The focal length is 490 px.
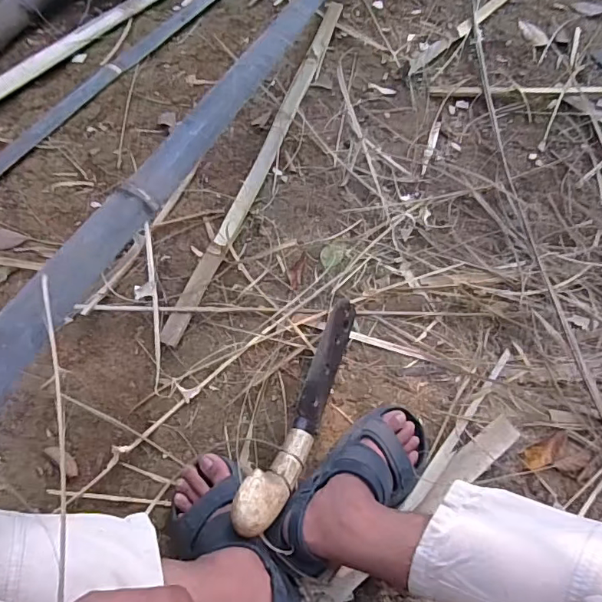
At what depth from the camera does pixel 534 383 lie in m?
0.786

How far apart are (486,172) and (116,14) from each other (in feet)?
2.950

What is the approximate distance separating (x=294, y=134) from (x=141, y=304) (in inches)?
17.60

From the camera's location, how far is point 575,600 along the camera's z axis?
1.428 ft

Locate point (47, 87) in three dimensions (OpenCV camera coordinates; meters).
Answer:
(-0.521, -0.442, 1.026)

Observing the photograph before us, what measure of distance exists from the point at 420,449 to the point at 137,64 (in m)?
0.948

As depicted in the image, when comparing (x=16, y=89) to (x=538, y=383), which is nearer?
(x=538, y=383)

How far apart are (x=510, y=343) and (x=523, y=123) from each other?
20.47 inches

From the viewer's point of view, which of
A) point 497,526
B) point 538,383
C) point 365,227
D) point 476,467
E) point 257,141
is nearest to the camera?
point 497,526

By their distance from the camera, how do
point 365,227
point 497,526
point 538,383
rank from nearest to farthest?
1. point 497,526
2. point 538,383
3. point 365,227

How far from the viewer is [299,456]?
0.652 metres

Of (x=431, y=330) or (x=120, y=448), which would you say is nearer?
(x=120, y=448)

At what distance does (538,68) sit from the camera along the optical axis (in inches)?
43.46

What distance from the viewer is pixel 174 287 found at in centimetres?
84.2

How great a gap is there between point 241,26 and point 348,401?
2.929 ft

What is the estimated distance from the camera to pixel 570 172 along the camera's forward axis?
98.6 centimetres

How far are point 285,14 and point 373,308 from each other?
52.2 cm

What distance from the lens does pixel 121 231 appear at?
0.501 m

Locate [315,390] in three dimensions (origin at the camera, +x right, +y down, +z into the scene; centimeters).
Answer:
(2.2, 12.9, 71.7)

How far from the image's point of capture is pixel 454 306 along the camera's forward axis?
84.5 cm

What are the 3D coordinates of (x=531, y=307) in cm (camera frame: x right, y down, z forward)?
(39.1, 1.0, 83.2)

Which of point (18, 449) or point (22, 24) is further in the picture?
point (22, 24)

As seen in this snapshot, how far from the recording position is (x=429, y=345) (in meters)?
0.804
